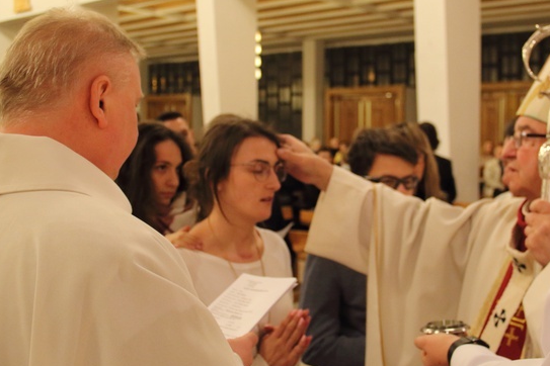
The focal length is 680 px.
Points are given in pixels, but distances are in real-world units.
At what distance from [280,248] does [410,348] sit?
593mm

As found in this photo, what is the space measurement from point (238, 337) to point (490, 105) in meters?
12.9

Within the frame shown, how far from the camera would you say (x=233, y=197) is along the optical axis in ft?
7.61

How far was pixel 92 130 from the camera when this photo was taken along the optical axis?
1223 millimetres

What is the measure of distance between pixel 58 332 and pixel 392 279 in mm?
1614

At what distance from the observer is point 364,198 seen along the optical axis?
8.40 ft

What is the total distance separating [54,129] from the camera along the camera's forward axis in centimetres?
120

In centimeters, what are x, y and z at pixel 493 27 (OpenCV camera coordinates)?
(439, -312, 1340)

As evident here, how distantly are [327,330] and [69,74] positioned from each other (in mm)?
1525

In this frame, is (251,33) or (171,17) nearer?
(251,33)

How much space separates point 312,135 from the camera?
53.0 feet

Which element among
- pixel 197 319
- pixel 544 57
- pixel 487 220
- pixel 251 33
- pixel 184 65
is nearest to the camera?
pixel 197 319

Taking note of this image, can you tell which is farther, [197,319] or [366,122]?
[366,122]

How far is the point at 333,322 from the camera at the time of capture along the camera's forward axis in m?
2.46

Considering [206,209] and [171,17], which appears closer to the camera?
[206,209]

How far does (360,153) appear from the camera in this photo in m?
3.00

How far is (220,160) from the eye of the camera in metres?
2.37

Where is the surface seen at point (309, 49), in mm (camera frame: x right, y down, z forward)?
(804, -3125, 15746)

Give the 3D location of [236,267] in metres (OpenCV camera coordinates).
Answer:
(-0.13, 0.28, 2.29)

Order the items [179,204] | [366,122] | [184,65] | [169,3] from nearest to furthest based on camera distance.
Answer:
[179,204], [169,3], [366,122], [184,65]

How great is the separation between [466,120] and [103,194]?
5131 millimetres

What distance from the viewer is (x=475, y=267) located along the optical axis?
2.45m

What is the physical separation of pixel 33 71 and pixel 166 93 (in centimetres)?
1890
